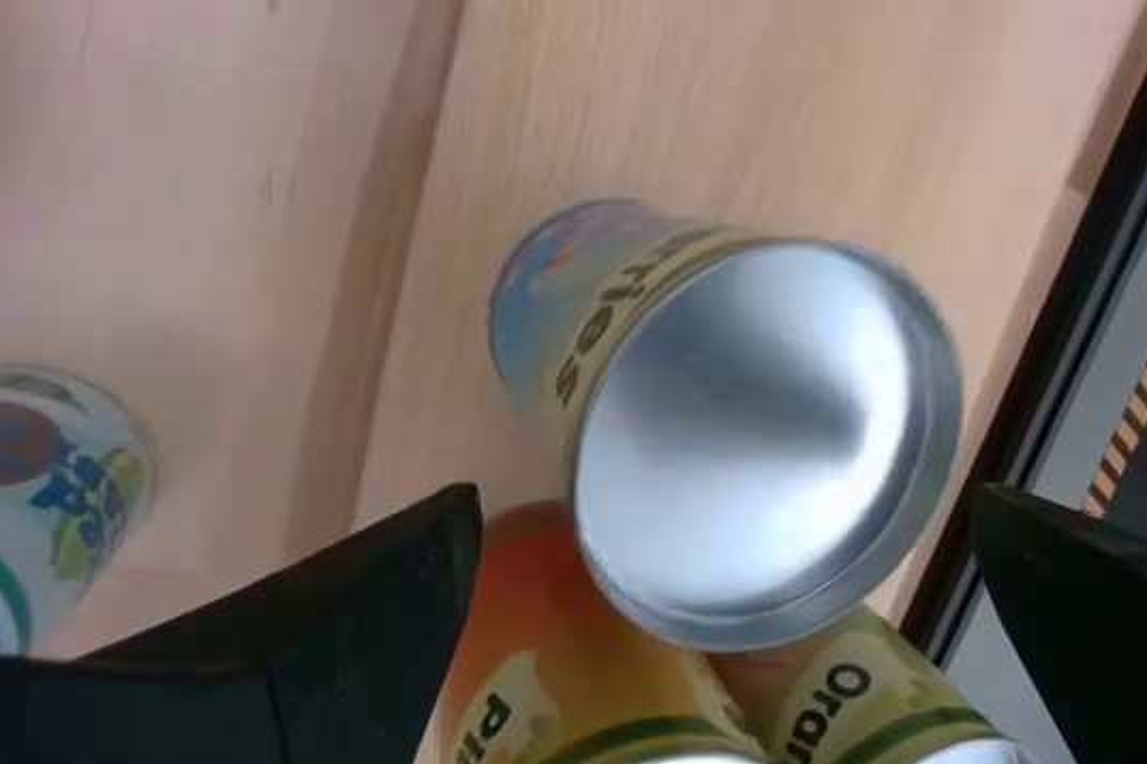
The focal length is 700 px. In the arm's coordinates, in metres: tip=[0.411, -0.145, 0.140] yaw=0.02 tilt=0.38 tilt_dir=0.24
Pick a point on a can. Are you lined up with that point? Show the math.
Can: at (73, 467)
Going straight down, the gripper lands at: (554, 340)
Offset right in the picture: about -0.123 m
Offset up in the picture: about -0.015 m
Picture right, in the arm's axes = (cos(yaw), sin(yaw)) = (cos(0.02), sin(0.02)) = (1.000, 0.020)
Picture up, in the arm's axes = (-sin(yaw), cos(yaw)) = (-0.020, 1.000)
Move = offset right * picture right + offset up * picture up = -0.123 * (1.000, 0.020) + (-0.015) * (-0.020, 1.000) = (-0.123, -0.017) m
Goal = tip + move = (0.411, -0.145) + (-0.123, -0.017) = (0.288, -0.162) m
Length of the move = sqrt((-0.123)^2 + (-0.017)^2) = 0.124 m
Lined up (within 0.02 m)? 0.124 >= 0.02, so no
